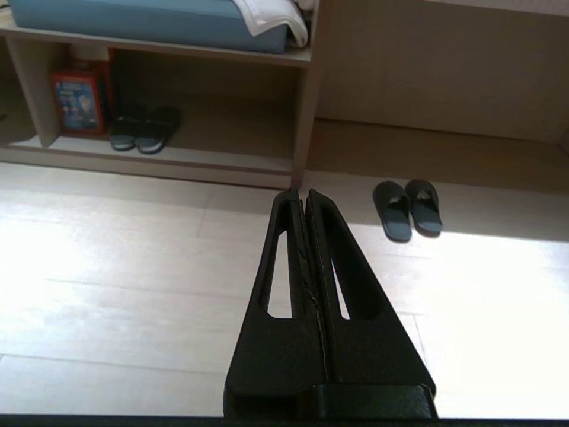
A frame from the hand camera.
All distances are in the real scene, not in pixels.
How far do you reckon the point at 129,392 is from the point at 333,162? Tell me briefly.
approx 3.3 ft
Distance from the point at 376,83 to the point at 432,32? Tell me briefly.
Estimated: 0.9 ft.
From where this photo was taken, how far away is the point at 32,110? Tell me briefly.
About 3.6 ft from the camera.
